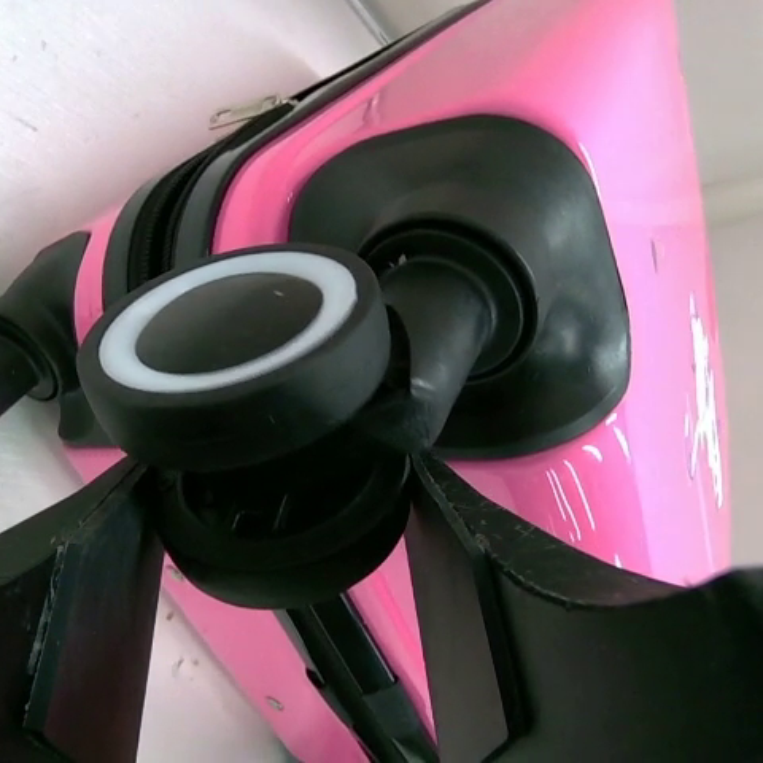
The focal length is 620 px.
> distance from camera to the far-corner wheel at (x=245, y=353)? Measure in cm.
10.4 centimetres
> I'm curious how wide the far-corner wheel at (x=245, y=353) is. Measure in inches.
2.1 inches
